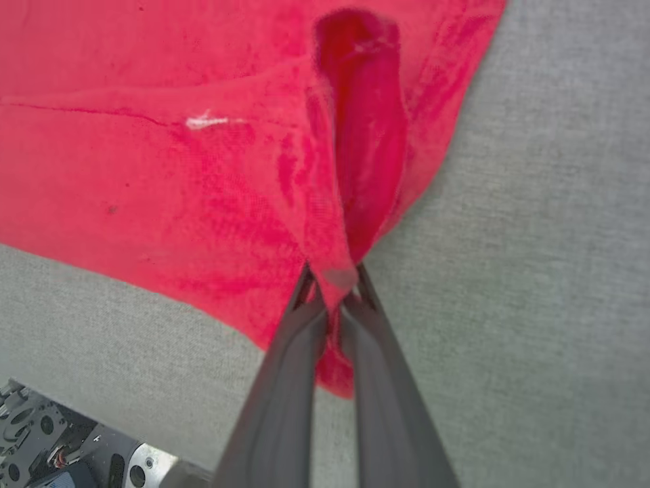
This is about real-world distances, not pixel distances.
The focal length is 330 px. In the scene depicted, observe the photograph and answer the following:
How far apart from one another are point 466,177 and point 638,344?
7.9 cm

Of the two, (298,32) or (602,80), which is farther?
(298,32)

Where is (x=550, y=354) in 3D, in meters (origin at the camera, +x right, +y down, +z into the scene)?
(0.078, 0.038, 0.111)

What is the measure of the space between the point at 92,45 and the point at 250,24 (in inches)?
3.45

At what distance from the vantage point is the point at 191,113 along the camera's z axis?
137 mm

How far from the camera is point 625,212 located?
0.10 metres

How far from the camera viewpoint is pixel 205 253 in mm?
143

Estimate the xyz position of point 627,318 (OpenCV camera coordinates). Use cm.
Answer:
(10.0, 2.5, 10.4)

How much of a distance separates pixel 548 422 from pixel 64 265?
0.742 feet

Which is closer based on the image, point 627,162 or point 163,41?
point 627,162

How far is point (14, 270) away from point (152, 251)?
3.93 inches

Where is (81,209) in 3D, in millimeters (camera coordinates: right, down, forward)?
(-118, -17, 159)

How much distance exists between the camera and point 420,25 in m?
0.12

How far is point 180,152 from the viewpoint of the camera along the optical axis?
0.467 feet

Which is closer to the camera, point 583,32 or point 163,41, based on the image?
point 583,32

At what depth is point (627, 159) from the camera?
103 millimetres

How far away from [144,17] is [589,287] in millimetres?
214

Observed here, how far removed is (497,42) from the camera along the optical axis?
4.39 inches

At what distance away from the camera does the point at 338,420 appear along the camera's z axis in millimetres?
133

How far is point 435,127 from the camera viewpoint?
0.11 m

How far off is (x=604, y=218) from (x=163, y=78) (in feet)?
0.60
